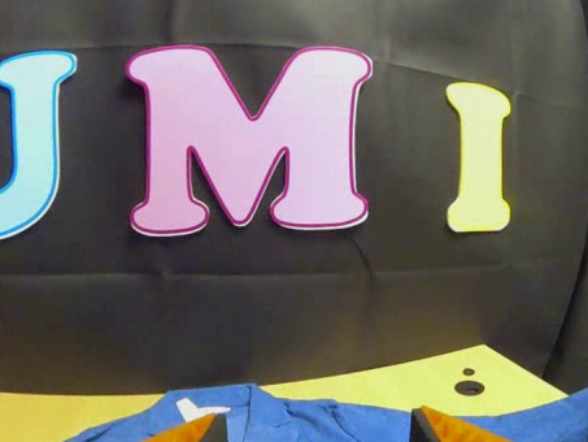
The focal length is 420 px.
What margin of depth does the spot at pixel x=558, y=73 have over the spot at pixel x=117, y=364?
Options: 7 centimetres | 12 centimetres | 19 centimetres | 5 centimetres
12 centimetres
The spot at pixel x=556, y=312 vs the spot at pixel x=231, y=402: is the first one farther from the camera?
Options: No | Yes
Yes
Quick sanity check: the spot at pixel x=496, y=263 more than 41 centimetres out from the camera?
Options: No | Yes
Yes
Any idea how far the spot at pixel x=231, y=402 is from the spot at pixel x=91, y=330?
Options: 52 centimetres | 26 centimetres
26 centimetres
